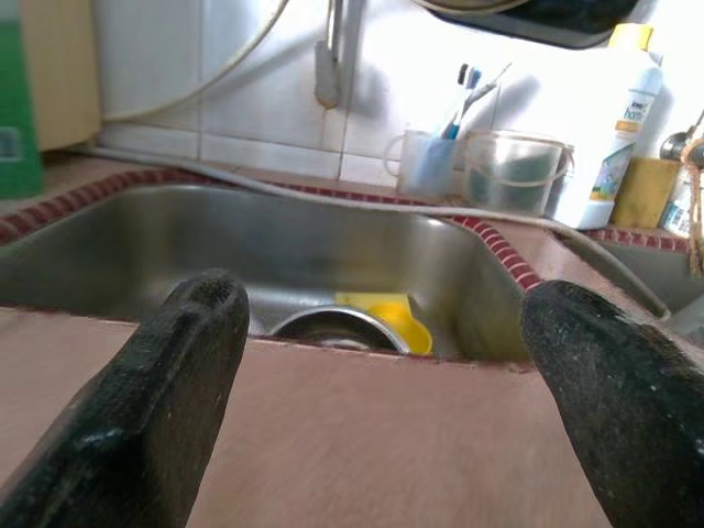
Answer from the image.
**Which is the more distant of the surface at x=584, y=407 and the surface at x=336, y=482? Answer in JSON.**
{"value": "surface at x=336, y=482"}

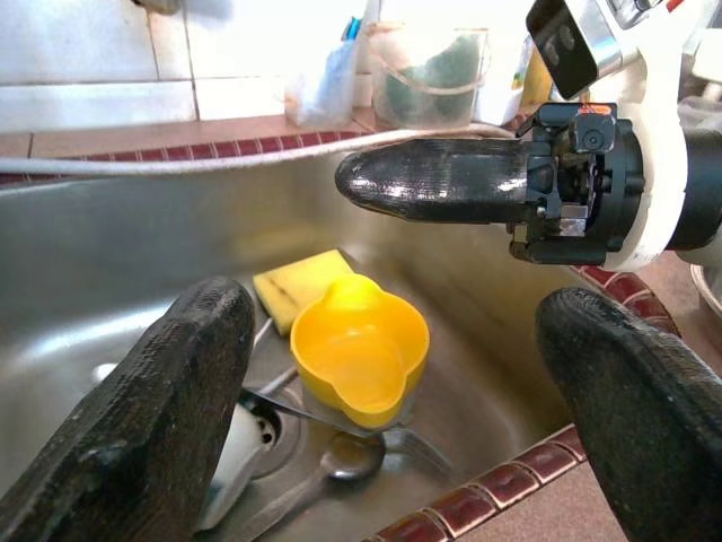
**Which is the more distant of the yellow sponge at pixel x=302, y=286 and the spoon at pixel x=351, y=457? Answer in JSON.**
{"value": "yellow sponge"}

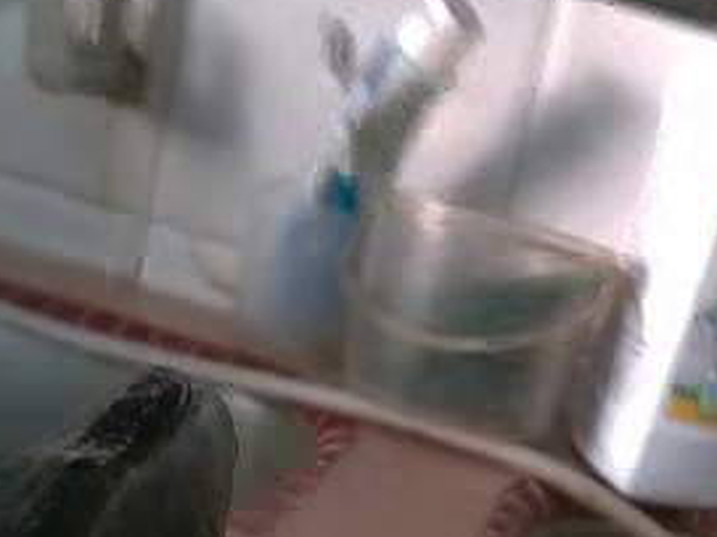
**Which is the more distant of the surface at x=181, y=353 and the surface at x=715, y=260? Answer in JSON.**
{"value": "surface at x=181, y=353"}

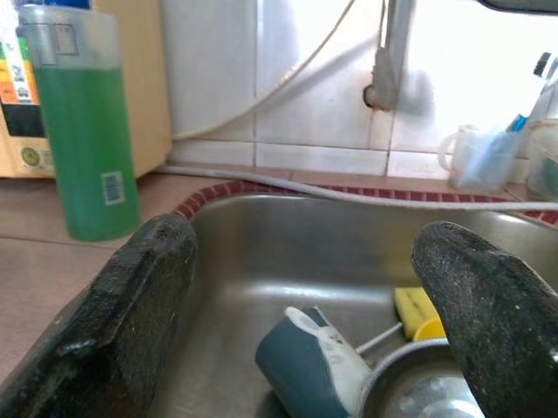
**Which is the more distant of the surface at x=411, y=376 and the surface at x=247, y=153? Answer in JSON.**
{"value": "surface at x=247, y=153"}

